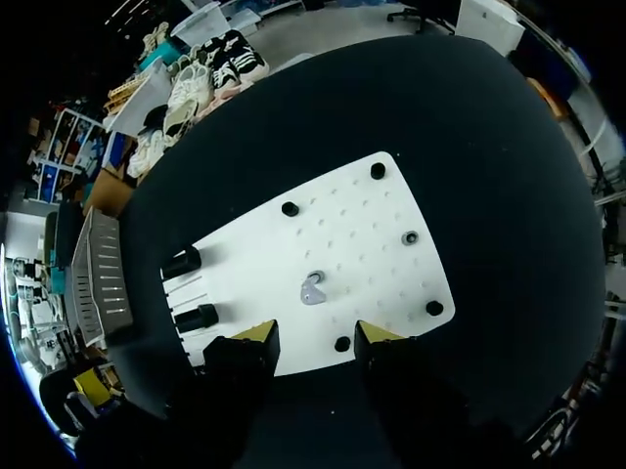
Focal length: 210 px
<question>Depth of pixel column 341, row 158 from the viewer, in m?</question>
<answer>It's roughly 0.180 m from the lens.</answer>
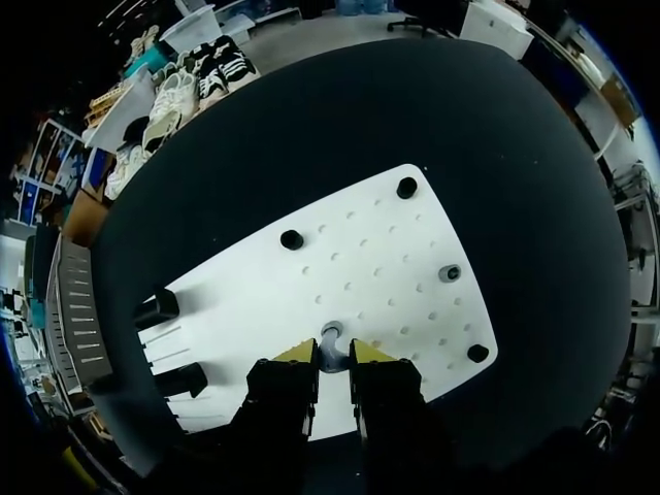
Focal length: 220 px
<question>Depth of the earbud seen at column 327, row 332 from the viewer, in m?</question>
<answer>It's roughly 0.116 m from the lens.</answer>
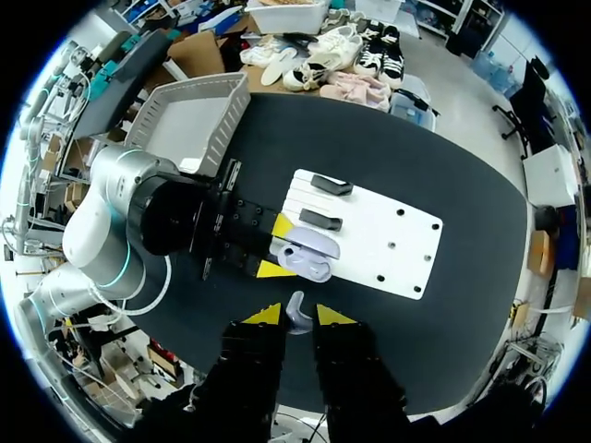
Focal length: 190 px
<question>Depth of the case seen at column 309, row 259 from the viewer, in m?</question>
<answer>It's roughly 0.165 m from the lens.</answer>
